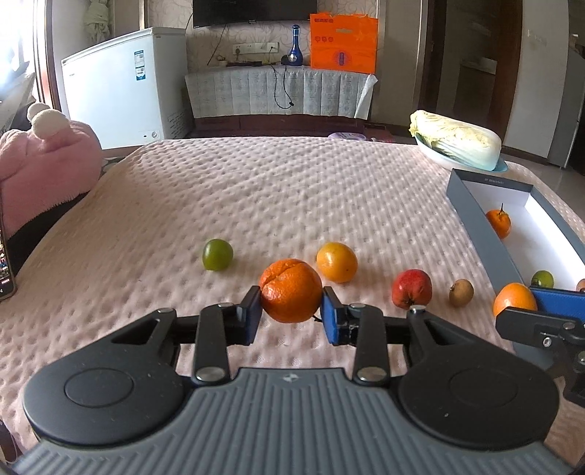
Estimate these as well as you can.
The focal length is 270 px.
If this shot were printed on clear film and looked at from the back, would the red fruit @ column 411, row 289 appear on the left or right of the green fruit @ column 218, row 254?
left
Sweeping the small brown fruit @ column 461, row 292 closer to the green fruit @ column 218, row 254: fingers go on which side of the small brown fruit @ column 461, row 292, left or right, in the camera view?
right
